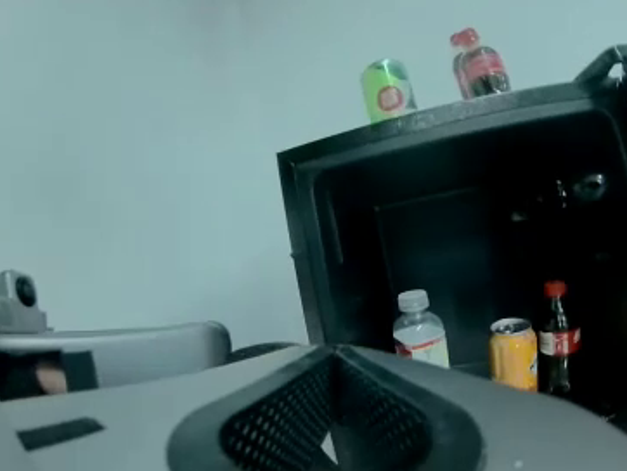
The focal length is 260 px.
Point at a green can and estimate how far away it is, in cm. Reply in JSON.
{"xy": [387, 89], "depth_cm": 29.6}
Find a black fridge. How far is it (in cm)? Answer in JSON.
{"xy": [310, 241], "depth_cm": 25.5}
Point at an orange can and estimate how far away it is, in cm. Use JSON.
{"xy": [515, 355], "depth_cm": 26.6}
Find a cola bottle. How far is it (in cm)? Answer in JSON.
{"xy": [560, 338], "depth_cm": 25.8}
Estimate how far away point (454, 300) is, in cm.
50.2
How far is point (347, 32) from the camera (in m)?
0.837
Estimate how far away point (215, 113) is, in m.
0.986
